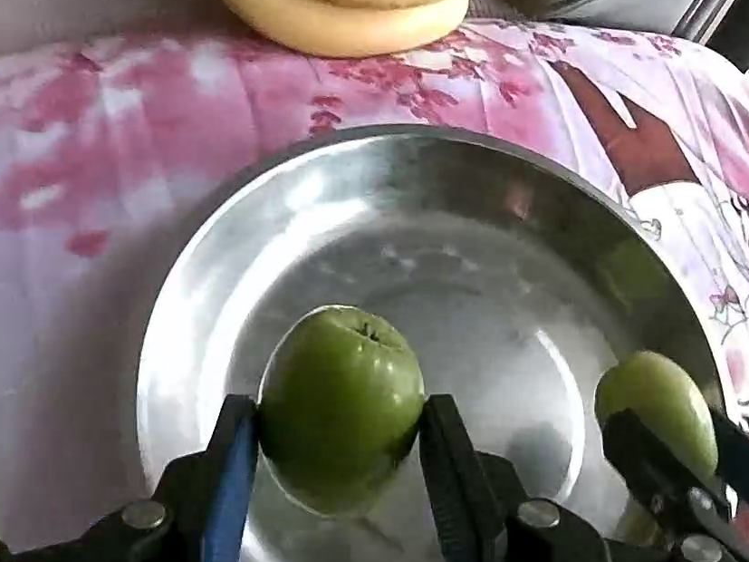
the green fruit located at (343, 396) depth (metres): 0.110
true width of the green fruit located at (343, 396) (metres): 0.035
